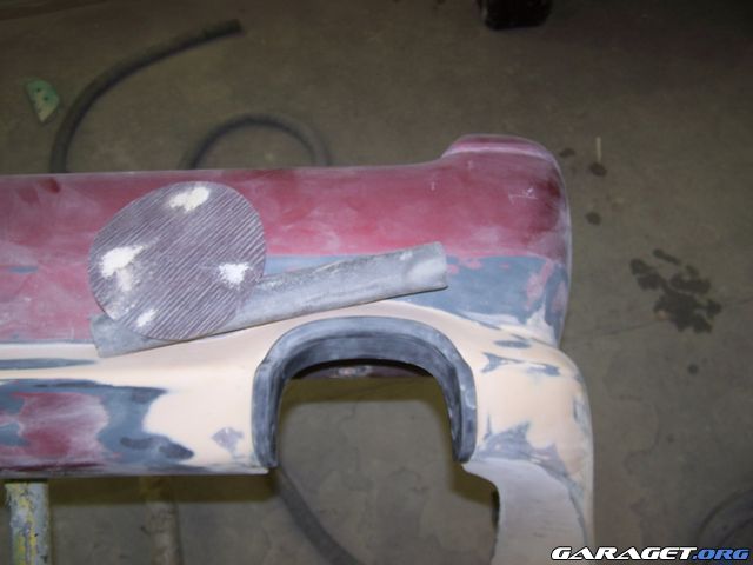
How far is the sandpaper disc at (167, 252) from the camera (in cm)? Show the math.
Opposite edges: (89, 258), (265, 258)
True span ≈ 14.8 cm
Apparent span = 265 - 89 = 176 px
Focal length ≈ 830 px
Distance = focal length · true span / apparent span = 830 · 14.8 / 176 = 69.8 cm
